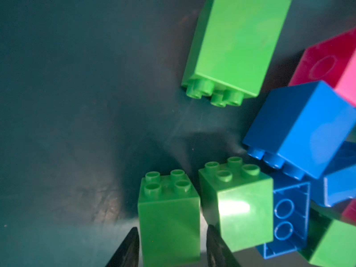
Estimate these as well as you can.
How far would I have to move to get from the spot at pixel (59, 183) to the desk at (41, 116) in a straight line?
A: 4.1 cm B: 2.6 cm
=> A
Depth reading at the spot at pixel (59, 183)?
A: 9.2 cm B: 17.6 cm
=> A
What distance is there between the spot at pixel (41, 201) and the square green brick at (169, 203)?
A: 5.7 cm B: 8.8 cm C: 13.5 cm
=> B
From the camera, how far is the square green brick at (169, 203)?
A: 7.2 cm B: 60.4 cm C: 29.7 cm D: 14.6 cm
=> A
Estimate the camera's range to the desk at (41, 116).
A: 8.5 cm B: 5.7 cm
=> A
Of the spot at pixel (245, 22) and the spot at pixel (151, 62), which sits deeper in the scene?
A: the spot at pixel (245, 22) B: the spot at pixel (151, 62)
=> B
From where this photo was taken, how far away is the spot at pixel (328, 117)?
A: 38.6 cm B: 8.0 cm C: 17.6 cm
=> B
